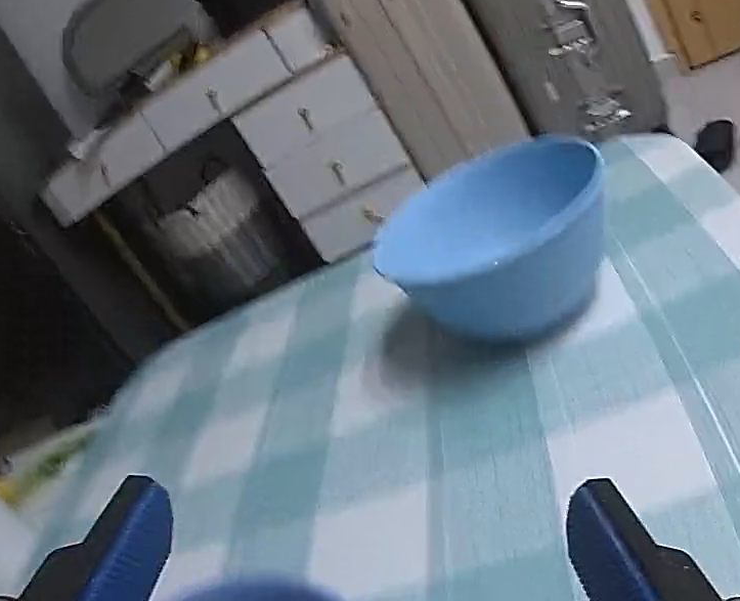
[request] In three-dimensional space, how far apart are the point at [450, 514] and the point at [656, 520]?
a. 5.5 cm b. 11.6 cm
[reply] b
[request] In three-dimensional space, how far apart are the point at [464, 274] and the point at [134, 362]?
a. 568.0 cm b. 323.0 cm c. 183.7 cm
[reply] c
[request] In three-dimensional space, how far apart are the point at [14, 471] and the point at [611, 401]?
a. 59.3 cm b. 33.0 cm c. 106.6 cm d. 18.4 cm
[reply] c
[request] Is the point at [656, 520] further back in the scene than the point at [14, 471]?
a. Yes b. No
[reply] b
